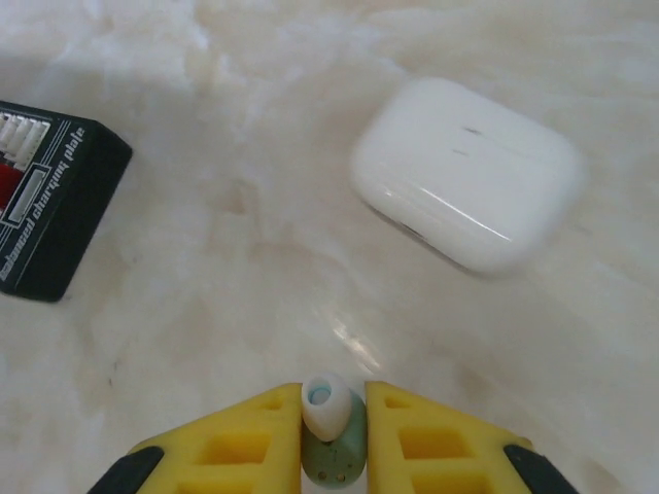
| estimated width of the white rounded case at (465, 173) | 0.058 m |
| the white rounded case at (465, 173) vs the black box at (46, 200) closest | the white rounded case |
